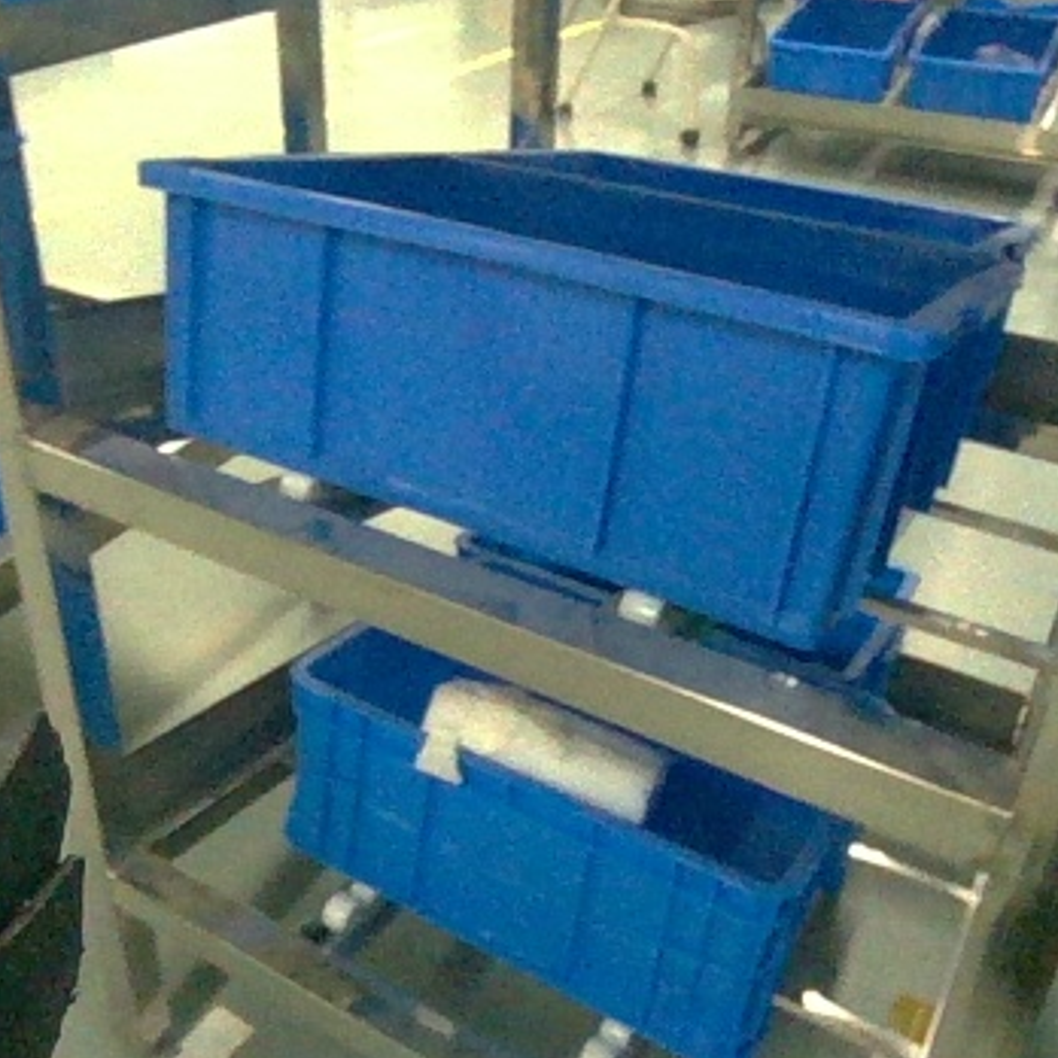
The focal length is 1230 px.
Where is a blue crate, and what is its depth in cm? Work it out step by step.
Location: (664, 922)
Edges: (300, 723), (790, 953)
Size in the image = √((790 − 300)² + (953 − 723)²) = 541 px
Physical size ≈ 40.2 cm
Depth = focal length × physical size ÷ size in the image = 1230 × 40.2 ÷ 541 = 91.4 cm
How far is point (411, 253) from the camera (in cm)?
65.9
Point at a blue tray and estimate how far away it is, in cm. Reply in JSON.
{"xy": [655, 390], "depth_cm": 60.6}
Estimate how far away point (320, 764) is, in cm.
97.7
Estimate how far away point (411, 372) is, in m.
0.683
